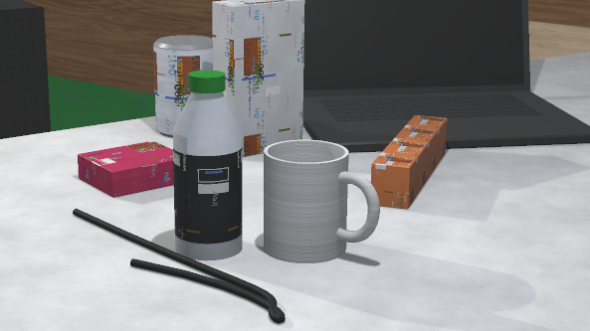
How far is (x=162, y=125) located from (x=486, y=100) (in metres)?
0.432

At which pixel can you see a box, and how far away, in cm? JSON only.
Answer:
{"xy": [127, 168], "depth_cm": 103.6}

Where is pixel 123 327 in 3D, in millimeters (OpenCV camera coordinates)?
(-122, 116, 762)

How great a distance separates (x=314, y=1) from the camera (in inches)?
54.92

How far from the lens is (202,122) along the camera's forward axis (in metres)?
0.854

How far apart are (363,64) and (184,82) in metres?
0.293

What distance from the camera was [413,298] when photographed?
32.06 inches

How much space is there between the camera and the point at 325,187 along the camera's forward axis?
2.834 ft

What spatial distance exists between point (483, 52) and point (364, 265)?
0.641 meters

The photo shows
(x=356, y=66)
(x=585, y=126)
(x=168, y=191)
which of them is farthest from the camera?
(x=356, y=66)

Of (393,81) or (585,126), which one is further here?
(393,81)

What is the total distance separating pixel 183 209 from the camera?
0.877 metres

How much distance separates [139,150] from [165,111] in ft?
0.480

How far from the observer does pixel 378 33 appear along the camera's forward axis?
1.411m

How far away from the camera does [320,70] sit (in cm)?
139.9

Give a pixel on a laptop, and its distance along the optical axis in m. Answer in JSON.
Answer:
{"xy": [420, 43], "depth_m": 1.422}

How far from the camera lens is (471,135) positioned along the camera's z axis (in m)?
1.224

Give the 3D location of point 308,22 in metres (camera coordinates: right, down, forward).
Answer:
(0.018, -0.188, 1.394)
